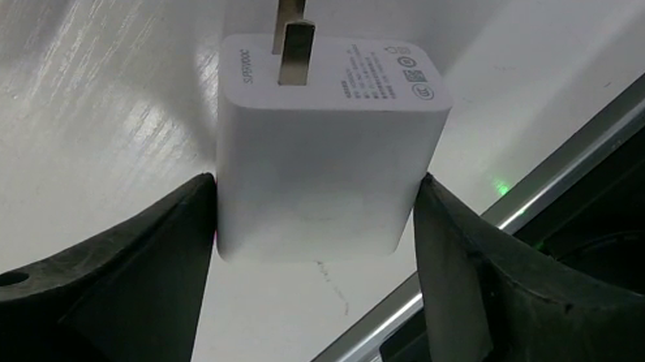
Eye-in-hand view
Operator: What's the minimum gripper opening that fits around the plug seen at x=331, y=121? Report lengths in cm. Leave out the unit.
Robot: 5.3
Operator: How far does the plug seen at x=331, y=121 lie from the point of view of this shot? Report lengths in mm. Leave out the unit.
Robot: 117
